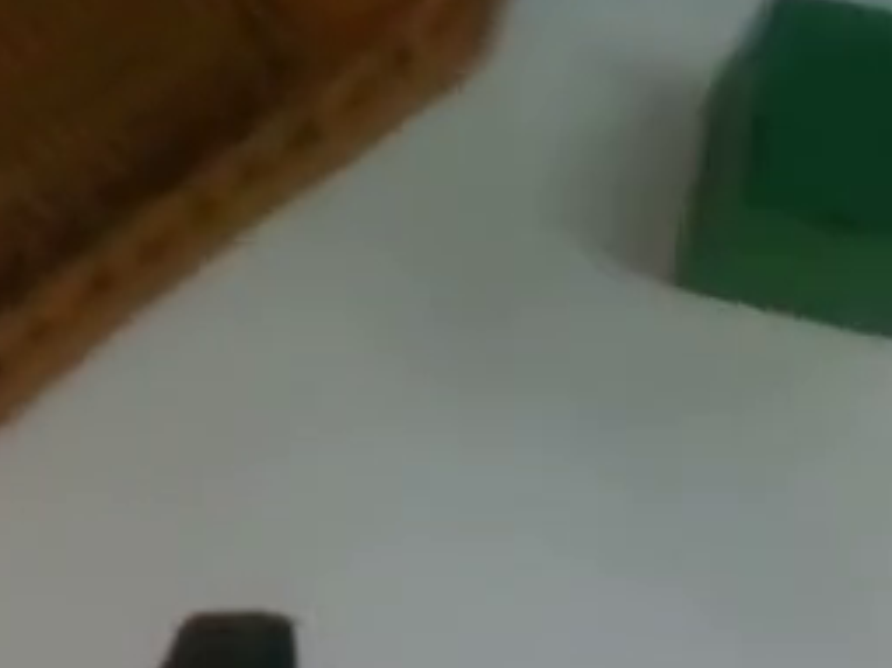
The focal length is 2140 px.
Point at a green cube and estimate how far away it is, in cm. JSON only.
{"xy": [855, 120], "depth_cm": 40.8}
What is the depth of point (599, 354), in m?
0.433
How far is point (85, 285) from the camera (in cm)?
35.8
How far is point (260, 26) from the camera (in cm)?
44.1
